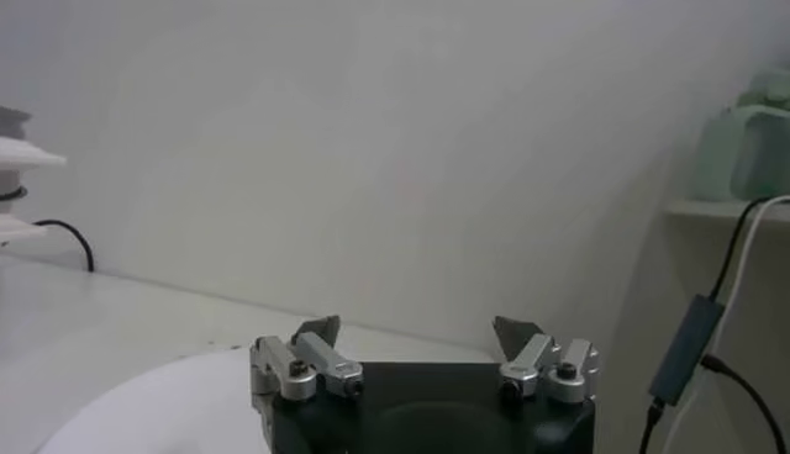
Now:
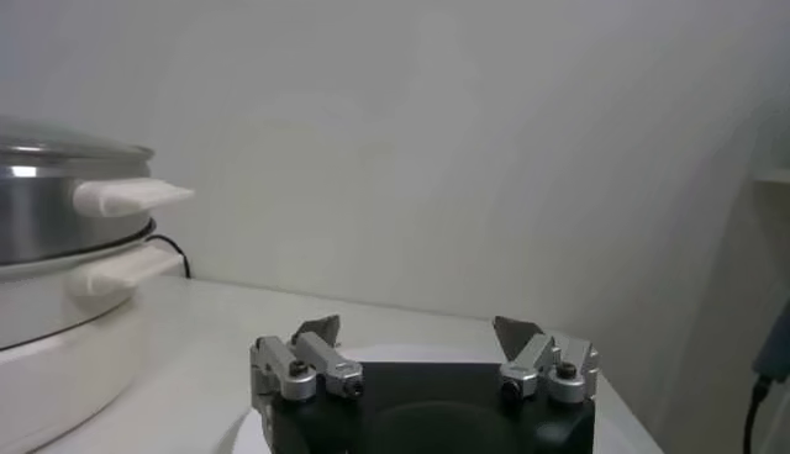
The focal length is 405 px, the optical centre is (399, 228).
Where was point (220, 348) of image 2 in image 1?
[96, 343]
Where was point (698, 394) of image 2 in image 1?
[610, 422]
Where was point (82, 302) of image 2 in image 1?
out of view
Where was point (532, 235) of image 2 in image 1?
[456, 250]
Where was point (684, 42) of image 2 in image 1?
[605, 75]
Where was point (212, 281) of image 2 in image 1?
[115, 276]
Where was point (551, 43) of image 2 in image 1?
[482, 63]
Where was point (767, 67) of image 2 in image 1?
[676, 107]
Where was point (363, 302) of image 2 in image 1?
[279, 309]
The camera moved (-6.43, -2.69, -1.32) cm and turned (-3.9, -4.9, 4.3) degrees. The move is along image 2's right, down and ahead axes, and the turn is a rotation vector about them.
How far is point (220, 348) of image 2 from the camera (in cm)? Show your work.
Same point in image 1: (96, 343)
Lens distortion: small
Without the rotation = (96, 343) rotated by (3.9, 4.9, -4.3) degrees = (159, 328)
Disparity in x = 159 - 220 = -61 px
Pixels from centre = 159 - 399 = -240 px
Depth = (focal length * move right - pixels from centre * move ahead) / disparity = (405 * (-6.43) - (-240) * (-1.32)) / (-61) = (-2604.15 - 316.8) / (-61) = -2920.95 / (-61) = 47.9 cm
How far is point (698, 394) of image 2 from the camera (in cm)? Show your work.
Same point in image 1: (610, 422)
Lens distortion: small
Without the rotation = (610, 422) rotated by (3.9, 4.9, -4.3) degrees = (663, 380)
Disparity in x = 663 - 698 = -35 px
Pixels from centre = 663 - 399 = 264 px
Depth = (focal length * move right - pixels from centre * move ahead) / disparity = (405 * (-6.43) - 264 * (-1.32)) / (-35) = (-2604.15 - (-348.48)) / (-35) = -2255.67 / (-35) = 64.4 cm
